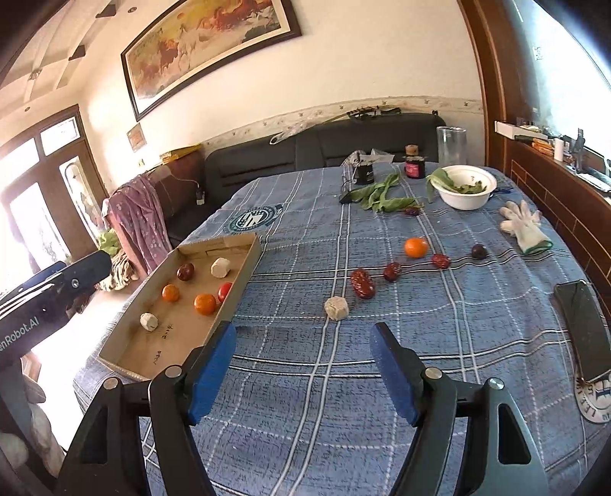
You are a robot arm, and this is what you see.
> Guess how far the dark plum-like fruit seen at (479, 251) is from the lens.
27.5 cm
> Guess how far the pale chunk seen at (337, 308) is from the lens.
26.6 cm
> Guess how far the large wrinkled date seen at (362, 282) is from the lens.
28.4 cm
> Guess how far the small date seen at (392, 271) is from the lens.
29.5 cm
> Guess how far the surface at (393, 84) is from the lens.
111.3 cm
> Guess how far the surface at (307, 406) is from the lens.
19.3 cm
